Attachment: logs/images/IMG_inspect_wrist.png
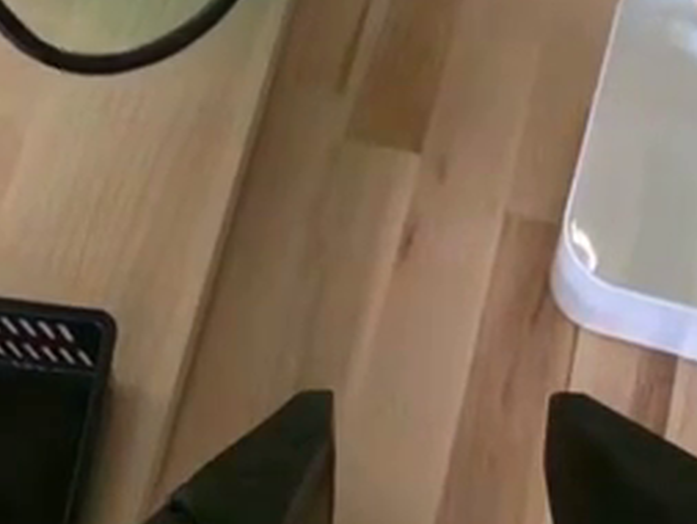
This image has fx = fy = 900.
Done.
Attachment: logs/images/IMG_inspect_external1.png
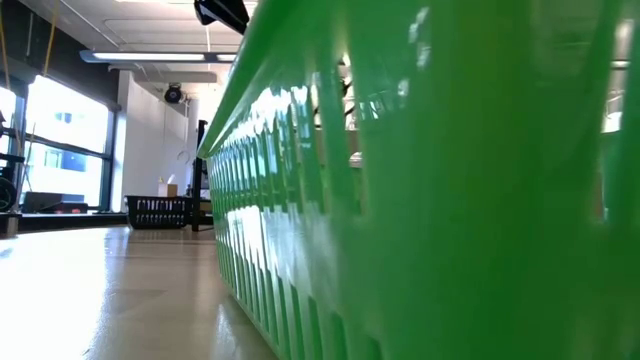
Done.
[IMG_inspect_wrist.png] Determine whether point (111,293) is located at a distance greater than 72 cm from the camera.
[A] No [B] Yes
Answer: [A]
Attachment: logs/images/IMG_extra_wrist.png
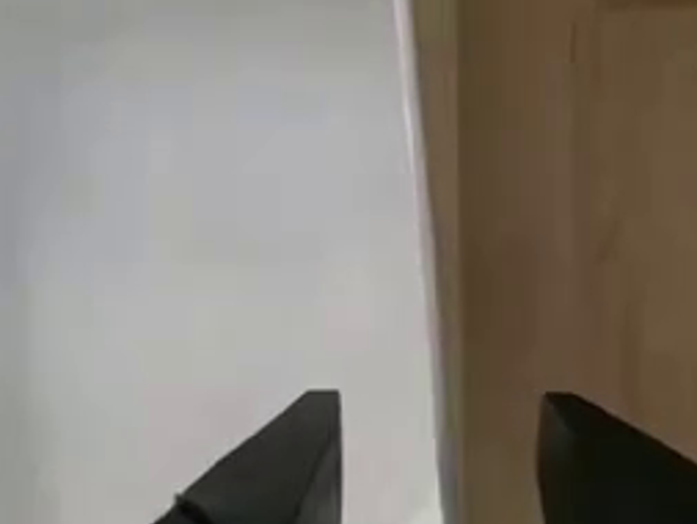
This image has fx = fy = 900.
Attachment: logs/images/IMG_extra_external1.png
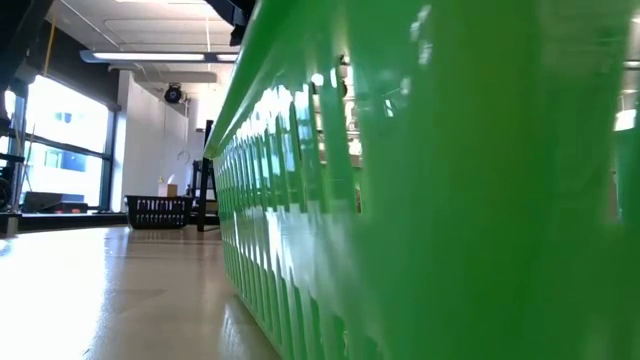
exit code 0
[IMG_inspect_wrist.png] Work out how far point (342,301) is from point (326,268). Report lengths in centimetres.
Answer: 1.8 cm.
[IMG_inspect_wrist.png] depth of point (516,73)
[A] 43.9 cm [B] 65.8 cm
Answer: [A]
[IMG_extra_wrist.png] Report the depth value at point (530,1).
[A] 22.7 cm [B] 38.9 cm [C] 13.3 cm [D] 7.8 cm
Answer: [A]
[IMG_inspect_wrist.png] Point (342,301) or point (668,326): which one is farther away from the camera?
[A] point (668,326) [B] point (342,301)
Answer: [B]
